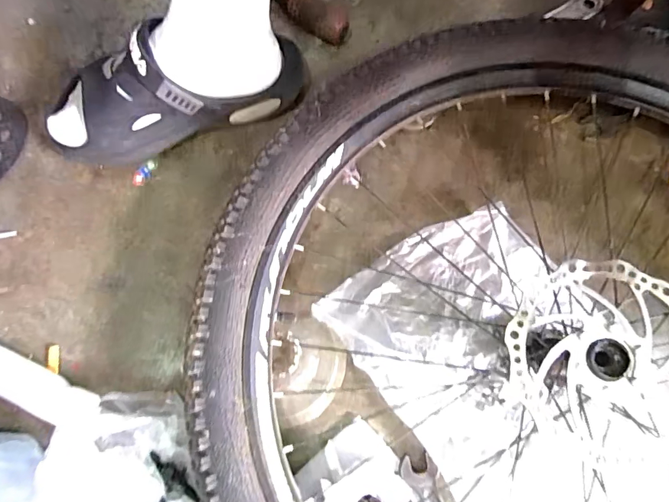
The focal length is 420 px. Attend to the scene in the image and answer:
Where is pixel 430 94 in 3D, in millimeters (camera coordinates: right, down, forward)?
(94, -156, 424)

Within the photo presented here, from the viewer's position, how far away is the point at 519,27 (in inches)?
16.71

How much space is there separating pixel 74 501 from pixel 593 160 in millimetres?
599

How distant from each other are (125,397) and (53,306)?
12.2cm

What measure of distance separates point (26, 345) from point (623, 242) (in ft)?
2.02

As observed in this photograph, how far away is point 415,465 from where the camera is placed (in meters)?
0.40

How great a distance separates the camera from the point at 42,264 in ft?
1.37

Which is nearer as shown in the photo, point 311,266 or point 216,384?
point 216,384

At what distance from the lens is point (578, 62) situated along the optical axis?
0.43 meters

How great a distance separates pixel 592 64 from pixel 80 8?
1.911 feet

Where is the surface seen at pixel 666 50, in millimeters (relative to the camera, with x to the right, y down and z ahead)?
(319, -194, 430)

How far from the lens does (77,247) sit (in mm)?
423

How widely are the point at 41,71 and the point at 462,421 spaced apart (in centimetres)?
60.8

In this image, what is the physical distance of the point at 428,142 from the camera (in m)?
0.47

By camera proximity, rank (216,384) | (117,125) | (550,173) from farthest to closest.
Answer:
1. (550,173)
2. (117,125)
3. (216,384)

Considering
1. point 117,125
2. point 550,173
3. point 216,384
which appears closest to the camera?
point 216,384

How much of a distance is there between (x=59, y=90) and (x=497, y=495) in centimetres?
62.4

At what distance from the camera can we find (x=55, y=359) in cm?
39.5

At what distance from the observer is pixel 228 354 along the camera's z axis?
344mm

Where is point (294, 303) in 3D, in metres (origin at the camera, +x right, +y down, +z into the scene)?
(-0.042, 0.054, 0.425)

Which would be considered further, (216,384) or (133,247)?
(133,247)

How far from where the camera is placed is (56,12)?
488mm
